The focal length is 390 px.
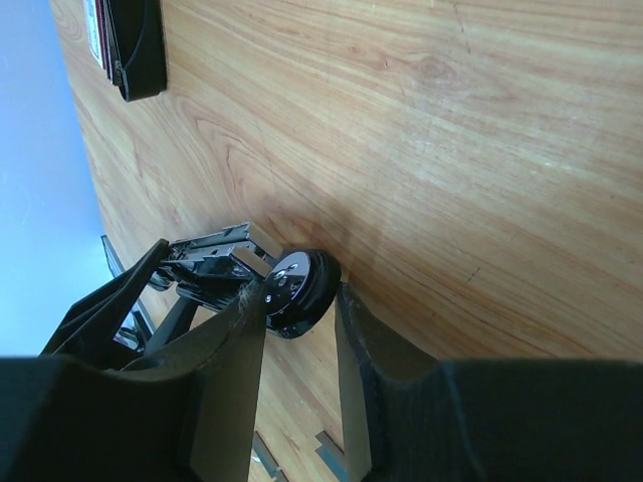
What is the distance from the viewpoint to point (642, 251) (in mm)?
75

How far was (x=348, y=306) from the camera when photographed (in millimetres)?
113

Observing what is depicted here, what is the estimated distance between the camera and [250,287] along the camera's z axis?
0.135 m

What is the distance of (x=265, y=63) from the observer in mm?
157

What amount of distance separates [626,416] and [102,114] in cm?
51.5

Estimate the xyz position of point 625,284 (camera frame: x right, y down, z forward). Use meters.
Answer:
(0.062, 0.009, 0.078)

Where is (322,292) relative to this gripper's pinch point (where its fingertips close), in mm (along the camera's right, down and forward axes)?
(8, 0, -12)

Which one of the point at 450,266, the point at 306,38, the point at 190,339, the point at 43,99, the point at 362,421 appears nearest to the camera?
the point at 362,421

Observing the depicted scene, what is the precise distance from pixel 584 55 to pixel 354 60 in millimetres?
64

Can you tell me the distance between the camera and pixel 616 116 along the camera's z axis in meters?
0.072

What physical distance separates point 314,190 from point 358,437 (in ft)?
0.332

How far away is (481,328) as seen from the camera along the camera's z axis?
0.359 feet

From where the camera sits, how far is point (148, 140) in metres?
0.324

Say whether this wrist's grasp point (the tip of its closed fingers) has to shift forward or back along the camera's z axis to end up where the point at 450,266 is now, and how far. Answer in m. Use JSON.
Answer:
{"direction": "back", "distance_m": 0.037}

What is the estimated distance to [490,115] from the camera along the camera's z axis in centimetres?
9.1

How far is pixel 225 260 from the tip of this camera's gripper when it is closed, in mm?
37

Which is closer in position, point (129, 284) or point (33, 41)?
point (129, 284)

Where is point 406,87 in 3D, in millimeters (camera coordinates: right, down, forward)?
(24, -41, 107)

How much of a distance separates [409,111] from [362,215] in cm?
4.0

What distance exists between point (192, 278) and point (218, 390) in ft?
0.490

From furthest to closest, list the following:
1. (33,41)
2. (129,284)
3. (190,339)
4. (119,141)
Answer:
1. (33,41)
2. (119,141)
3. (129,284)
4. (190,339)

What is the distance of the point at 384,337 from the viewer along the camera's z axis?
0.090 meters

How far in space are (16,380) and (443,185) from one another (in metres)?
0.099

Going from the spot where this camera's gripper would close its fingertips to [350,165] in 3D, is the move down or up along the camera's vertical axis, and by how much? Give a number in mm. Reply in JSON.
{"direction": "up", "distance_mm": 45}

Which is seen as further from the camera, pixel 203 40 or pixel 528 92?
pixel 203 40

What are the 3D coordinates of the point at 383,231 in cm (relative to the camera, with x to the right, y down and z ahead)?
(2.2, -0.2, 13.0)

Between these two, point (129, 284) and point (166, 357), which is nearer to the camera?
point (166, 357)
